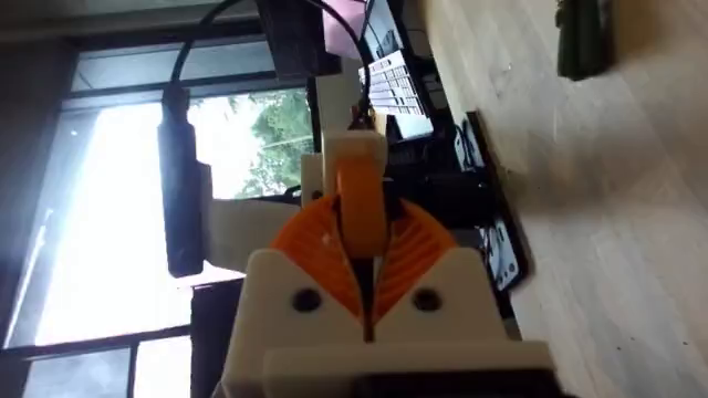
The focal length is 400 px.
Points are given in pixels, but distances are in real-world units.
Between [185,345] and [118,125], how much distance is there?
2.06 metres

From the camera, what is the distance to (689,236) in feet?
0.66

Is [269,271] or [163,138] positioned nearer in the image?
[269,271]

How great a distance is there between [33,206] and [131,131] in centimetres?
94.0

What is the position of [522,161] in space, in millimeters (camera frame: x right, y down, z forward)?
(149, -29, 370)

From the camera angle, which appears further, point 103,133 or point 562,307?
point 103,133

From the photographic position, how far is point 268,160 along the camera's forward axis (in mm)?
3625

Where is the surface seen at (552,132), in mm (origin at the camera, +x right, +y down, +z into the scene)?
(151, -48, 316)

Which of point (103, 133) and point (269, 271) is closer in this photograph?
point (269, 271)

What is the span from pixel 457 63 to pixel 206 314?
6.609ft

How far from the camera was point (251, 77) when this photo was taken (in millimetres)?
3802

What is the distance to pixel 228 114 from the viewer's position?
3.72 metres

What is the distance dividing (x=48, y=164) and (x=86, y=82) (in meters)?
0.91

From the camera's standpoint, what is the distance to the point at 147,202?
10.502ft

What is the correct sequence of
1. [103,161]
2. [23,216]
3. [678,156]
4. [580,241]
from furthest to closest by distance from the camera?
1. [103,161]
2. [23,216]
3. [580,241]
4. [678,156]

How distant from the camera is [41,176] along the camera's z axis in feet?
10.04

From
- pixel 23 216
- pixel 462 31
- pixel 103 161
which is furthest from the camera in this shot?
pixel 103 161

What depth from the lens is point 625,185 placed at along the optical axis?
242mm

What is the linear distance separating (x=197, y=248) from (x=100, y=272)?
10.231ft

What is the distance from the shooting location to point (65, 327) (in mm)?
2671

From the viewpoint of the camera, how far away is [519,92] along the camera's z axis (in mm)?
364

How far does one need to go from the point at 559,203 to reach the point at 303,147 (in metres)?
3.44

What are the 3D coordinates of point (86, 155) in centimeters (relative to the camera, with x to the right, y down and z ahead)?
(-224.4, -31.7, 334.1)
